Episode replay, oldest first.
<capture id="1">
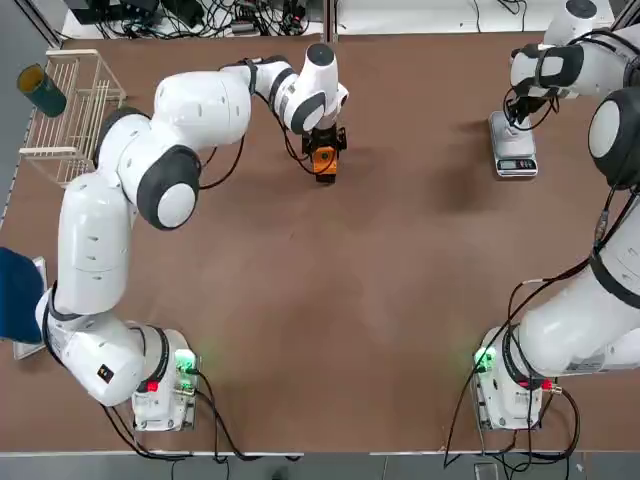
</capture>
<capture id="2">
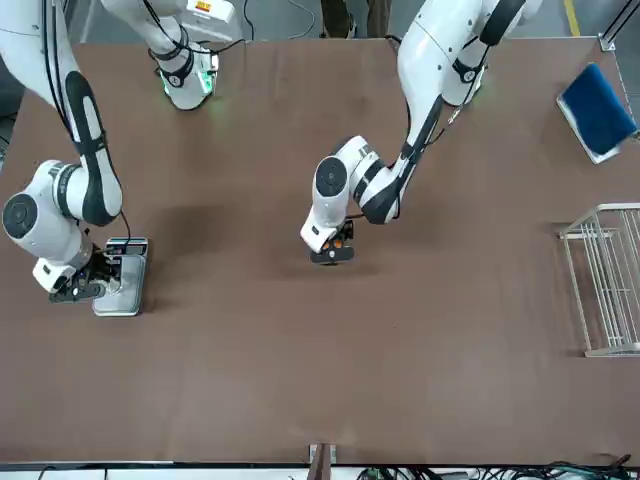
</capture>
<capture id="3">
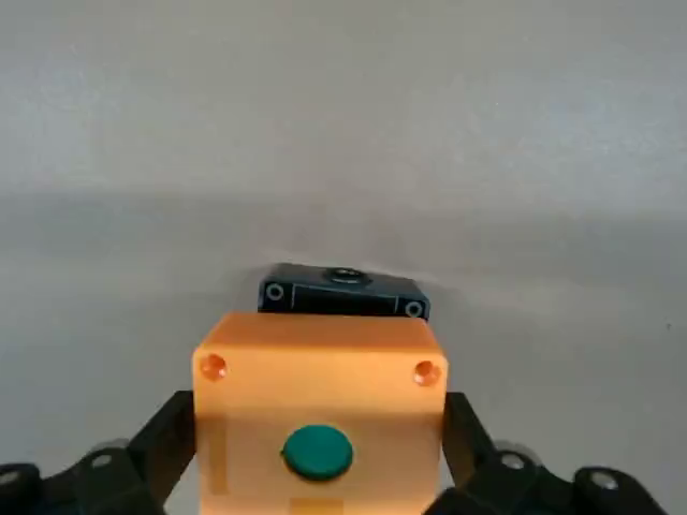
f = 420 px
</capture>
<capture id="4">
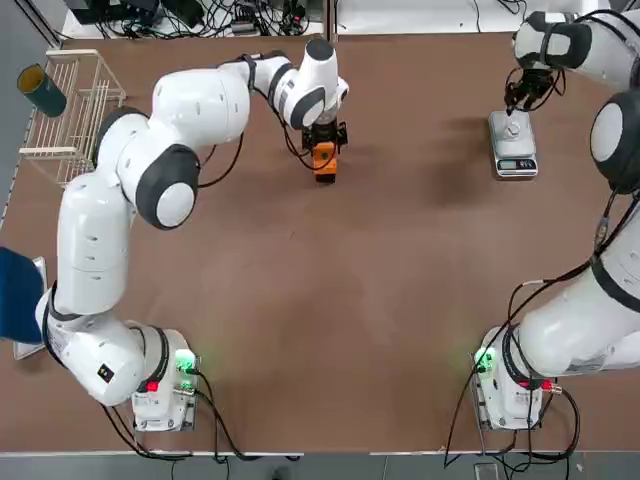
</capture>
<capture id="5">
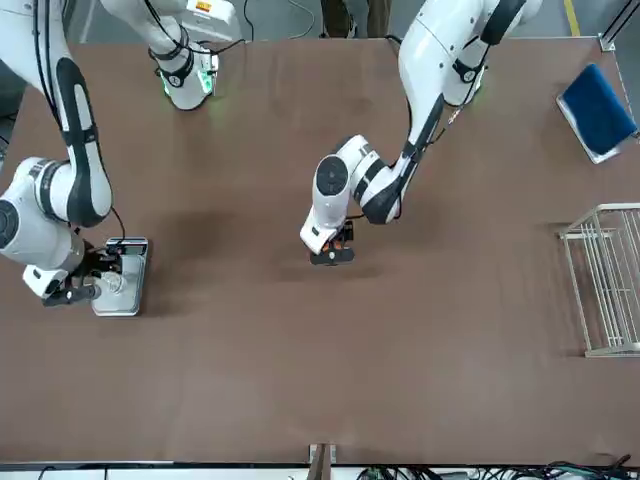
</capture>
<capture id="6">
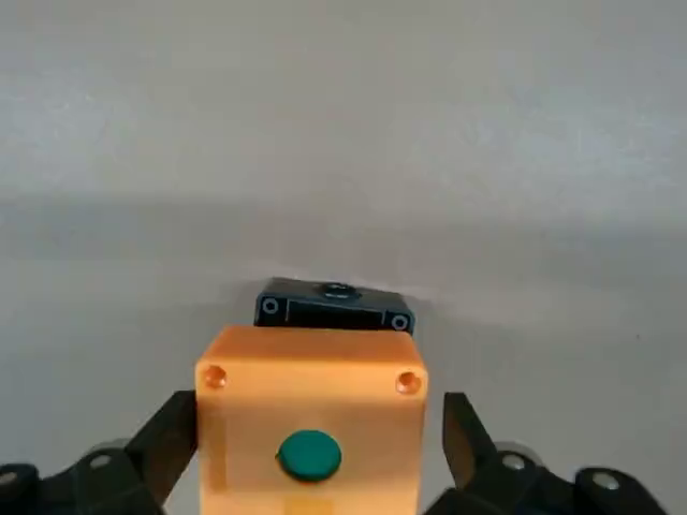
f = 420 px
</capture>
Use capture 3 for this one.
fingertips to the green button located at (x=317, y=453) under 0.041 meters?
yes

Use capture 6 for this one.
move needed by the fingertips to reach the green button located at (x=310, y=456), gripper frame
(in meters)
0.00 meters to the left, 0.01 meters down and 0.02 meters back

